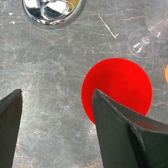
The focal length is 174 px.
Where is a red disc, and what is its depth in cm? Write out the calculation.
Location: (116, 88)
Edge pixels: (81, 94), (151, 82)
Apparent size = √((151 - 81)² + (94 - 82)²) = 71 px
Actual size ≈ 8.0 cm
Distance = focal length · actual size / apparent size = 174 · 8.0 / 71 = 19.6 cm
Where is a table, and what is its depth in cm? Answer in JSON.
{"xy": [56, 94], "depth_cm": 37.5}
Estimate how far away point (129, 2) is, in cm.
38.6
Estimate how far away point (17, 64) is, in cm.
39.8
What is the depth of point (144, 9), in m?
0.380
